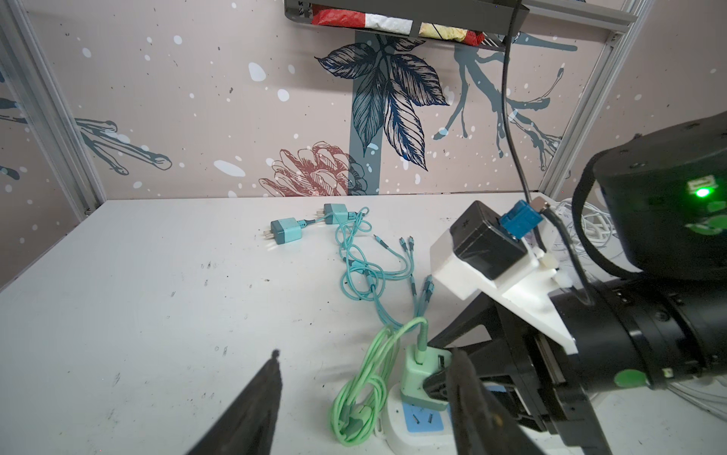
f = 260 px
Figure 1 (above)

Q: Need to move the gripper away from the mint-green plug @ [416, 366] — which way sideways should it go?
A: left
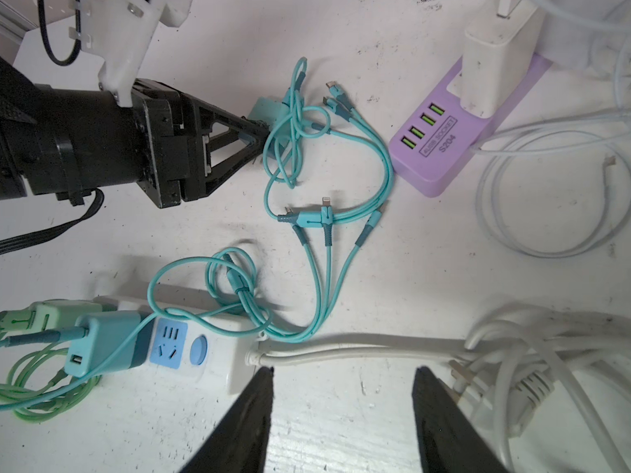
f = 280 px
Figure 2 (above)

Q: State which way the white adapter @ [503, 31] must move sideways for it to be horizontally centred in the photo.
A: left
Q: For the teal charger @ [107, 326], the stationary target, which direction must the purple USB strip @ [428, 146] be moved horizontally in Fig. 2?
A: left
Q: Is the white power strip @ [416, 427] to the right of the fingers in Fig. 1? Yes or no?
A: yes
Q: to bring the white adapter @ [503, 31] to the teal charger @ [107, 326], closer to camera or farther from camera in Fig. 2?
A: farther
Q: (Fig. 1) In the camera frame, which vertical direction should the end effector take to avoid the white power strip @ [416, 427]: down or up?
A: up
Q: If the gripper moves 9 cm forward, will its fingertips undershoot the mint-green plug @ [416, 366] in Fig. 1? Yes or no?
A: no
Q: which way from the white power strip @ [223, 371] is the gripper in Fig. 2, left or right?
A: right
